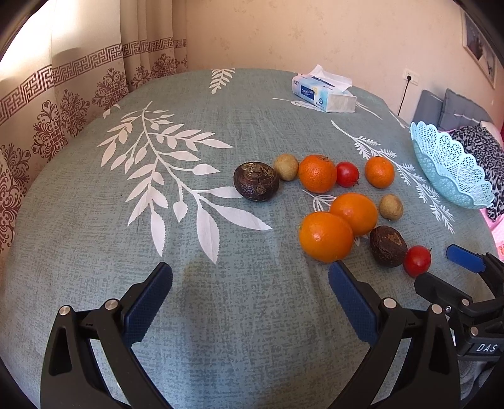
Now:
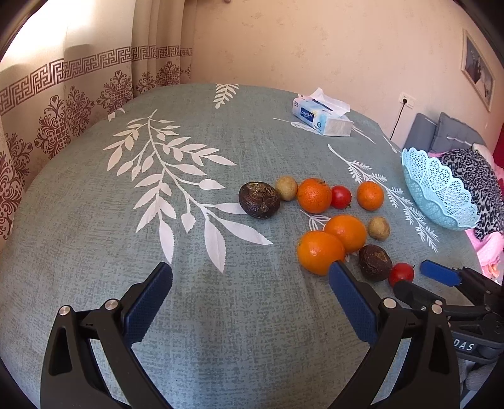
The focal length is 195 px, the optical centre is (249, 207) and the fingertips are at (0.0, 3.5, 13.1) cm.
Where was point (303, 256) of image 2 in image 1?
[305, 241]
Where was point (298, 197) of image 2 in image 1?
[299, 176]
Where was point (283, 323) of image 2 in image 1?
[284, 319]
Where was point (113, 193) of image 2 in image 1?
[107, 188]
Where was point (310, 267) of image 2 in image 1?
[314, 254]
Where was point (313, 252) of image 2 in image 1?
[317, 236]
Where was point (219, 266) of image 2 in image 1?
[212, 256]
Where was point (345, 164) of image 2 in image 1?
[350, 139]
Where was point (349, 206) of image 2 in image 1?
[357, 184]
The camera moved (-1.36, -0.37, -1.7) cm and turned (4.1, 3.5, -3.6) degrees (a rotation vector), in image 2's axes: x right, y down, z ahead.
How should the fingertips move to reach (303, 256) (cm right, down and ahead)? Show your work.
Match in image 1: (305, 241)
Lens distortion: small
Corrected for the turn = (305, 241) rotated by (-4.1, -3.5, 3.6) degrees = (290, 258)
Disparity in x = 290 - 303 = -13 px
Pixels from centre = 290 - 249 = 41 px
Depth = (focal length * move right - pixels from centre * move ahead) / disparity = (195 * (-1.36) - 41 * (-1.7)) / (-13) = (-265.2 - (-69.7)) / (-13) = -195.5 / (-13) = 15.0 cm
Right of the camera ≈ 4.3 cm
Down from the camera ≈ 3.9 cm
Offset = (right, down, depth) - fingertips = (4.3, 3.9, 15.0) - (0.0, 3.5, 13.1) = (4.3, 0.4, 1.9) cm
Between the fingers? no
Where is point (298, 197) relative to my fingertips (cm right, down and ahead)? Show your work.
Match in image 1: (299, 176)
Lens distortion: small
Corrected for the turn = (299, 176) rotated by (-4.1, -3.5, 3.6) degrees = (288, 193)
Disparity in x = 288 - 298 = -10 px
Pixels from centre = 288 - 249 = 39 px
Depth = (focal length * move right - pixels from centre * move ahead) / disparity = (195 * (-1.36) - 39 * (-1.7)) / (-10) = (-265.2 - (-66.3)) / (-10) = -198.9 / (-10) = 19.9 cm
Right of the camera = (x - centre x) * depth / focal length = (298 - 249) * 19.9 / 195 = 5.0 cm
Down from the camera = (y - centre y) * depth / focal length = (197 - 207) * 19.9 / 195 = -1.0 cm
Offset = (right, down, depth) - fingertips = (5.0, -1.0, 19.9) - (0.0, 3.5, 13.1) = (5.0, -4.5, 6.8) cm
Between the fingers? no
